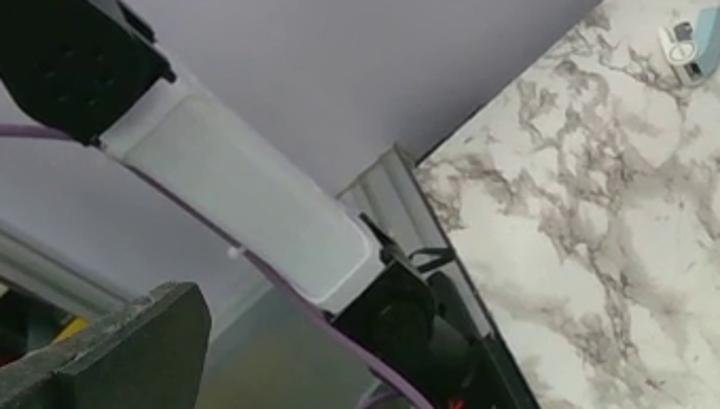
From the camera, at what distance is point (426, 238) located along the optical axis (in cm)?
82.3

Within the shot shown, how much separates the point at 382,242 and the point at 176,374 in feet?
1.59

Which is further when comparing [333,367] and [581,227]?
[333,367]

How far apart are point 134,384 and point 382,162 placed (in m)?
0.81

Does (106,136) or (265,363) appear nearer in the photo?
(106,136)

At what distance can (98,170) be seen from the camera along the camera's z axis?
0.87 meters

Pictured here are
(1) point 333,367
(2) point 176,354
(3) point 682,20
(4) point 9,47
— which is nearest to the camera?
(2) point 176,354

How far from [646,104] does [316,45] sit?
306 mm

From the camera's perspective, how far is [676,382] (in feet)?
1.89

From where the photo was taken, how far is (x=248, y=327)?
3.074 ft

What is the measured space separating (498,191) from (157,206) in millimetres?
328

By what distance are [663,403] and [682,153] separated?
0.659 feet

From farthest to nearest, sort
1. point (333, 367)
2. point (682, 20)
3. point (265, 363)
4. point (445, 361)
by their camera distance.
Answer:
1. point (265, 363)
2. point (333, 367)
3. point (682, 20)
4. point (445, 361)

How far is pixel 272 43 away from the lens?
840mm

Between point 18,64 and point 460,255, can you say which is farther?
point 460,255

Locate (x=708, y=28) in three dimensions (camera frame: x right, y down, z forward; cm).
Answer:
(27.7, -14.0, 69.7)

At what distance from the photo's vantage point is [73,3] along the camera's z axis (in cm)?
45.8

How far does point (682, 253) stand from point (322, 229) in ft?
0.83

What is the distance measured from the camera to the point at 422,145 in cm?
94.0

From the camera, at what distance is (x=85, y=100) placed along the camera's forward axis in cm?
48.6

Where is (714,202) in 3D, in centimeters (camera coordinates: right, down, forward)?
(25.3, -0.1, 62.8)

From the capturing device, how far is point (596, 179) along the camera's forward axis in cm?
72.3

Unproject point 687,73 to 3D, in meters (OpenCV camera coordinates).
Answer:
(0.261, -0.105, 0.702)
